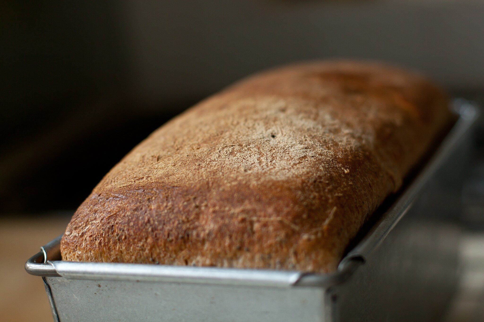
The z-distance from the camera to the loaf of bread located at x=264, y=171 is 30.0 cm.
